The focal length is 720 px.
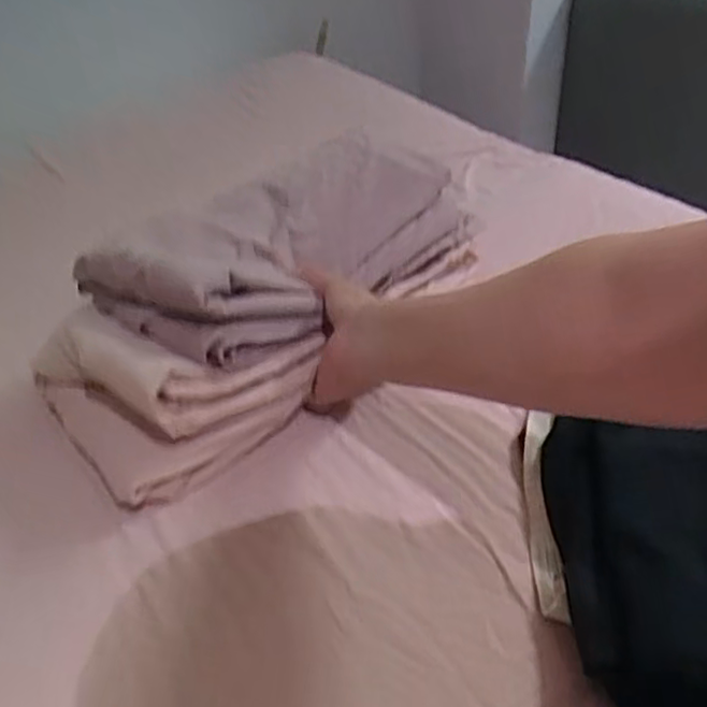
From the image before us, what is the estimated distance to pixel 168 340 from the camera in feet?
1.779

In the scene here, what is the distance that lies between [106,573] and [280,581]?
126mm

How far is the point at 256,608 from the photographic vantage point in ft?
1.546

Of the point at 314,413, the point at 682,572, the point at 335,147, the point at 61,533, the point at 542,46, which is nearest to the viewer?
the point at 682,572

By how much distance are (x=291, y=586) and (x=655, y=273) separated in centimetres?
31.1

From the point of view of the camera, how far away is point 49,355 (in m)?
0.618

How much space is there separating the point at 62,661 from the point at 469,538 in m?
0.277

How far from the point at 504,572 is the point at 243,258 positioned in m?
0.314

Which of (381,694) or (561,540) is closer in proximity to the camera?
(381,694)

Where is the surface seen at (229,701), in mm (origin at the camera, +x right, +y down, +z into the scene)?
(-74, 208, 432)

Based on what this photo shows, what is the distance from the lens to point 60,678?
0.456m

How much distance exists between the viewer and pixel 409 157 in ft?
2.070

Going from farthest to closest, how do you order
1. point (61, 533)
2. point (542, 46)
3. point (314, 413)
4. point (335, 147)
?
point (542, 46) > point (335, 147) > point (314, 413) > point (61, 533)

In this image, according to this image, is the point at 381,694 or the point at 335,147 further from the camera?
the point at 335,147

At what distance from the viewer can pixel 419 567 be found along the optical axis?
0.489 metres

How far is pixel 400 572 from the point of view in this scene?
486 mm

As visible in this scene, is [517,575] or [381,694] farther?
[517,575]

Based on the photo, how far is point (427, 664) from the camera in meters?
0.438

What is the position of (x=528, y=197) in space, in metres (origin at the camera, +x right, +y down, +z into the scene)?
(0.203, -0.182, 0.842)

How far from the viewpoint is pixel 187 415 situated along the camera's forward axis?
1.686ft

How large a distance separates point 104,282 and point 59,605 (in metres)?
0.249

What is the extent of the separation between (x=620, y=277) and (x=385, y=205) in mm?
315

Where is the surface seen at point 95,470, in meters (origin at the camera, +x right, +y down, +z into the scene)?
(-0.198, 0.089, 0.554)
